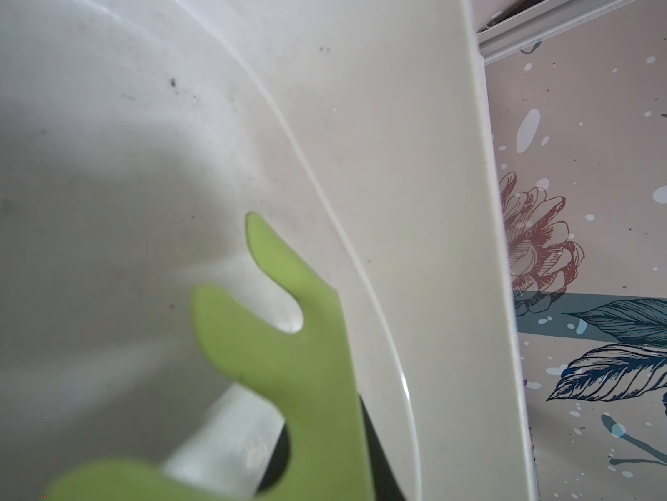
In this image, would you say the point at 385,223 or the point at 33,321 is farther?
the point at 385,223

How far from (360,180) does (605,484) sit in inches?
33.52

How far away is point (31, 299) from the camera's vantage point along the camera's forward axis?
63 millimetres

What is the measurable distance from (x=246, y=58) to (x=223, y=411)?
11.0 centimetres

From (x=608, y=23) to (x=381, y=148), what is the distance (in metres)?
0.559

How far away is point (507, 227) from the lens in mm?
549

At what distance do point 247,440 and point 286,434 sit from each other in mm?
37

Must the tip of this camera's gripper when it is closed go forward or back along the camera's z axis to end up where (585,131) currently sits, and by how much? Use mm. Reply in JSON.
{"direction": "forward", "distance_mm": 349}

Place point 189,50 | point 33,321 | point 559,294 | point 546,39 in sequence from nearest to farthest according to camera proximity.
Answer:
point 33,321 → point 189,50 → point 546,39 → point 559,294

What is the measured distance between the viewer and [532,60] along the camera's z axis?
459mm

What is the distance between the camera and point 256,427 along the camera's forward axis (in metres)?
0.105

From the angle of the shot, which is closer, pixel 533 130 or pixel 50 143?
pixel 50 143

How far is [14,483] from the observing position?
60 millimetres

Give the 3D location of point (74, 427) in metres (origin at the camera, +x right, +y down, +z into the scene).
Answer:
(-0.063, 0.040, 0.068)

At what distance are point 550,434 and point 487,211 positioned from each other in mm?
780

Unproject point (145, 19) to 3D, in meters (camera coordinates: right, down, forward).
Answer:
(-0.053, -0.061, 0.077)

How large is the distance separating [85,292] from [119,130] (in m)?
0.042

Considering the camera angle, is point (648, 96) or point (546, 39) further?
point (546, 39)

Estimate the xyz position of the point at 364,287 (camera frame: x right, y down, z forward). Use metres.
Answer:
(0.012, 0.013, 0.108)

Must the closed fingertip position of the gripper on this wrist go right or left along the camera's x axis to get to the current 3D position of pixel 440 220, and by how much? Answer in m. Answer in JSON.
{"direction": "right", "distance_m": 0.034}

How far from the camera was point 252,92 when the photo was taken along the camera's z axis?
0.095 metres

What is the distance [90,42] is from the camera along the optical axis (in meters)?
0.071

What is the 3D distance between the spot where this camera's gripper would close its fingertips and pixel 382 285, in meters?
0.042

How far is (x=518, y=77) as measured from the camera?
1.560ft

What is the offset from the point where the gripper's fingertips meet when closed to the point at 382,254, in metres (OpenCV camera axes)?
(0.019, -0.047, 0.004)

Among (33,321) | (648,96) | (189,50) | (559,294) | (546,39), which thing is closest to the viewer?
(33,321)

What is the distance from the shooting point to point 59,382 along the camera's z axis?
66 millimetres
